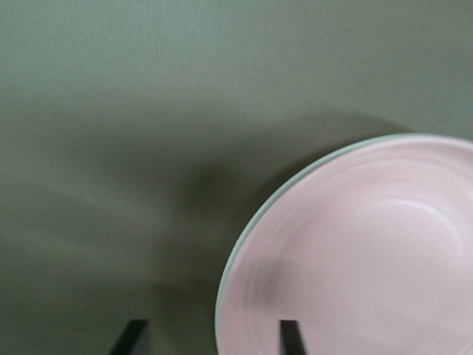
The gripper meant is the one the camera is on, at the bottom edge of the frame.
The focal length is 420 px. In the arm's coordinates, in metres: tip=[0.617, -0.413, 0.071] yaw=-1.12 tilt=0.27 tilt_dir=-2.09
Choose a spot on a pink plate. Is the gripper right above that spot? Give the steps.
Pink plate: pixel (398, 266)
Spot straight below the gripper: (199, 253)
Error right in the picture ≈ 0.117 m
Error up in the picture ≈ -0.015 m
Picture right, in the arm's axes = (cos(yaw), sin(yaw)) = (cos(-1.12), sin(-1.12)) = (0.436, -0.900)
Picture up, in the arm's axes = (-sin(yaw), cos(yaw)) = (0.900, 0.436)
Move = error right × picture right + error up × picture up = 0.117 × (0.436, -0.900) + (-0.015) × (0.900, 0.436) = (0.038, -0.112) m
Goal = tip + move = (0.617, -0.413) + (0.038, -0.112) = (0.655, -0.525) m
Distance to move = √(0.038² + (-0.112)²) = 0.118 m
Lined up (within 0.02 m)? 0.118 ≥ 0.02, so no
